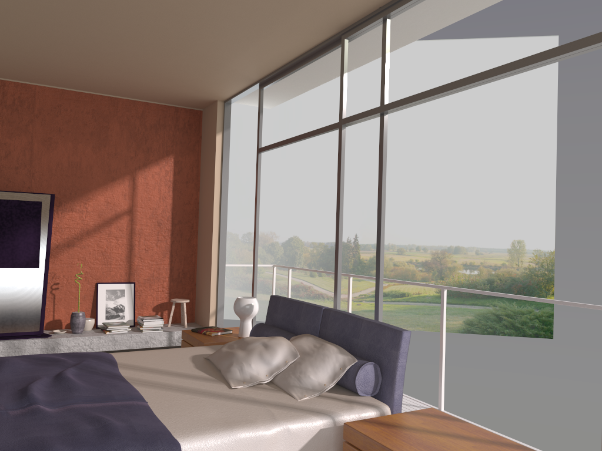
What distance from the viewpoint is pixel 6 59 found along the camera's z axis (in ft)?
17.3

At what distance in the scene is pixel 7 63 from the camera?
17.8ft

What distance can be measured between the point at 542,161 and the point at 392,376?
2155 centimetres

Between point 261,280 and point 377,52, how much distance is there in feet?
64.4

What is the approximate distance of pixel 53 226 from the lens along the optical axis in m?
6.18

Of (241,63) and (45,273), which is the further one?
(45,273)

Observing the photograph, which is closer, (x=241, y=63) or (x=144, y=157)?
(x=241, y=63)

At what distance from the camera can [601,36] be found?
7.86 ft

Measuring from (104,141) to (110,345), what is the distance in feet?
8.12

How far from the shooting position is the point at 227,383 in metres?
3.06

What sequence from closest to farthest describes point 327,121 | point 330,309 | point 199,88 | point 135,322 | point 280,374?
point 280,374
point 330,309
point 199,88
point 135,322
point 327,121

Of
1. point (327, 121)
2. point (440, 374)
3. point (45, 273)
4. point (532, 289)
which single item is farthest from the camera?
point (327, 121)

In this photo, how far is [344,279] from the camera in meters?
23.1

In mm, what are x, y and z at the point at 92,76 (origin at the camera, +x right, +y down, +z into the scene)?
(-2302, -1648, 5742)

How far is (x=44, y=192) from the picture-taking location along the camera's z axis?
6.14 metres

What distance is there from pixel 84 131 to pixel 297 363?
464 cm

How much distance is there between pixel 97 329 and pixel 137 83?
2952 mm

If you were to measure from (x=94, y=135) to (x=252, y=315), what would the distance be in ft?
11.3

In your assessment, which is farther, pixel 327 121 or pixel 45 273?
pixel 327 121

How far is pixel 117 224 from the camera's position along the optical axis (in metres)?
6.54

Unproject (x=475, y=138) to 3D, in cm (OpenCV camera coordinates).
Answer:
(749, -374, 2234)

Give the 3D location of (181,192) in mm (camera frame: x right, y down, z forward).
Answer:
(-1592, -442, 6939)

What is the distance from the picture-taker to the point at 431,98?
11.2ft
